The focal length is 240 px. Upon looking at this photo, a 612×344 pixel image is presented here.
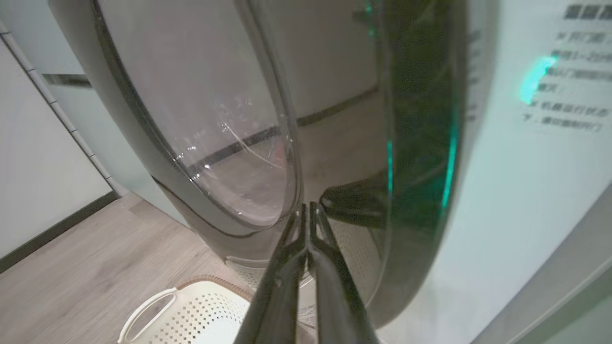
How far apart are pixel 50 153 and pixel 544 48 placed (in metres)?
1.221

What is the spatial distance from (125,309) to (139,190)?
34.9cm

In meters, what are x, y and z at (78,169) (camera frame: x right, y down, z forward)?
(-0.882, -0.017, 0.869)

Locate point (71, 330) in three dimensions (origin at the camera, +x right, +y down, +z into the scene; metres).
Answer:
(-0.603, 0.403, 0.558)

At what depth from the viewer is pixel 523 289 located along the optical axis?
0.519 ft

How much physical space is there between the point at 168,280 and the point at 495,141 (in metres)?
0.789

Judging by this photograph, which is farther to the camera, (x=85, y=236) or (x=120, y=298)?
(x=85, y=236)

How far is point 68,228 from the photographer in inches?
35.09

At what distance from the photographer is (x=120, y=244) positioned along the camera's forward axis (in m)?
0.788

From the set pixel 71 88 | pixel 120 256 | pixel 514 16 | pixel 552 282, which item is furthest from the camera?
pixel 120 256

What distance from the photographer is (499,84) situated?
10.3cm

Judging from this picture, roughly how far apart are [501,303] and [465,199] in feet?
0.344

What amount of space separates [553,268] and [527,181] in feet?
0.244

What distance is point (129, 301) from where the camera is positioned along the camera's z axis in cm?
61.3

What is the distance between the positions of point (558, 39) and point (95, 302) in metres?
0.961

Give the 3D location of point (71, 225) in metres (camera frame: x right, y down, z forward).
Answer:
(-0.947, 0.208, 0.899)

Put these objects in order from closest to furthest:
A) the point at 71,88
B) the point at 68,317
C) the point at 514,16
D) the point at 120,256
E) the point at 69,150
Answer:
the point at 514,16
the point at 71,88
the point at 68,317
the point at 120,256
the point at 69,150

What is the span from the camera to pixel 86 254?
0.769 meters

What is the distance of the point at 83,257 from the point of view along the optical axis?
0.761m

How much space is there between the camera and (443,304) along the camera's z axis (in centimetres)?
21.4

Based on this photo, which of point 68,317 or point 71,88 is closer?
point 71,88

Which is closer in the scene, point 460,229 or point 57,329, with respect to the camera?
point 460,229

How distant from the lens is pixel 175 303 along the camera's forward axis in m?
0.446
